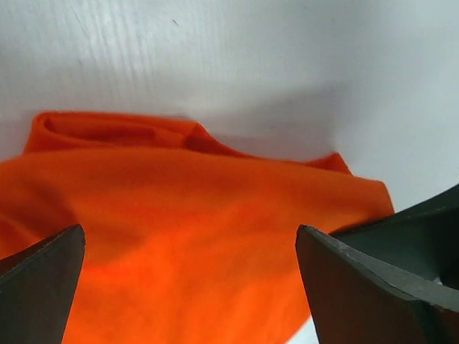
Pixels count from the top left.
(1) distance gripper fingertips→the orange cloth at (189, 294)? (in cm) Return JSON.
Solution: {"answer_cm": 10.1}
